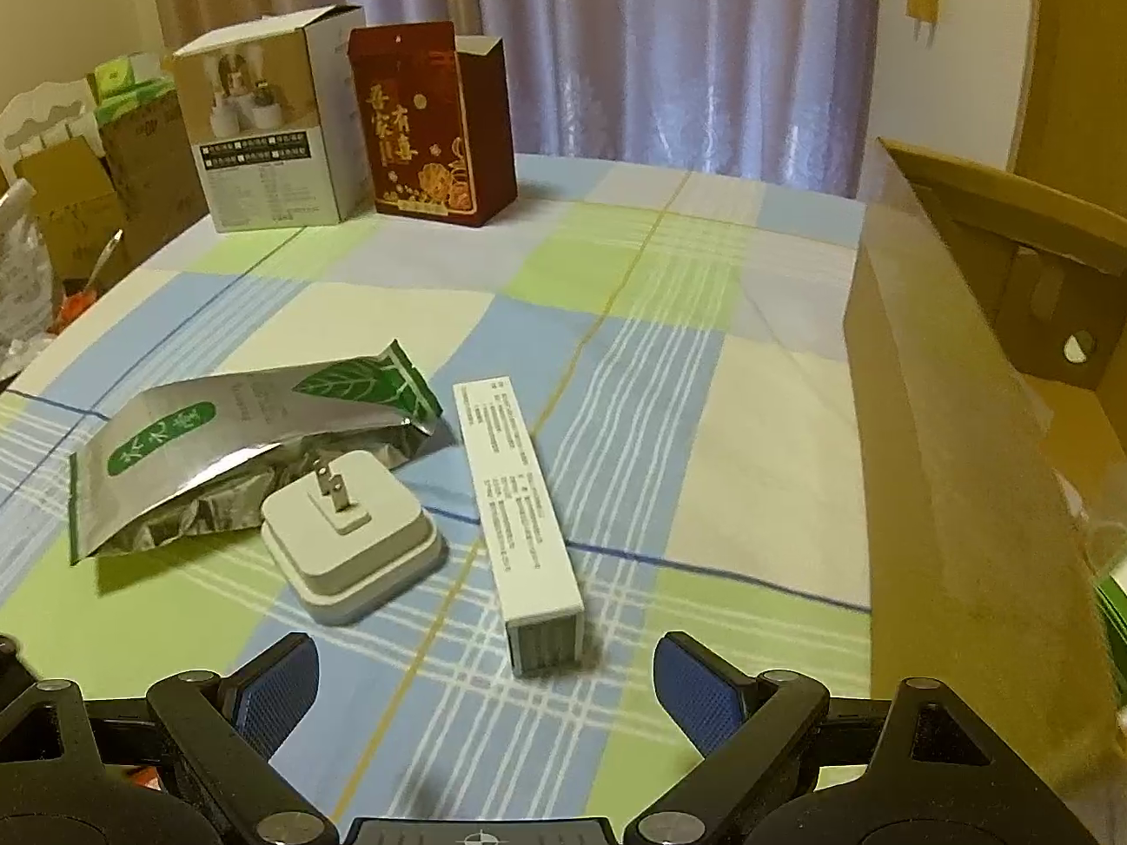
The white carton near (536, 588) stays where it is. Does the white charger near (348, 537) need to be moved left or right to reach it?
right
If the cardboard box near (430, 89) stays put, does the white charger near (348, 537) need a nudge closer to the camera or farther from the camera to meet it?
farther
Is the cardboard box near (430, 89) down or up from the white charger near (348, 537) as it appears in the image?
up
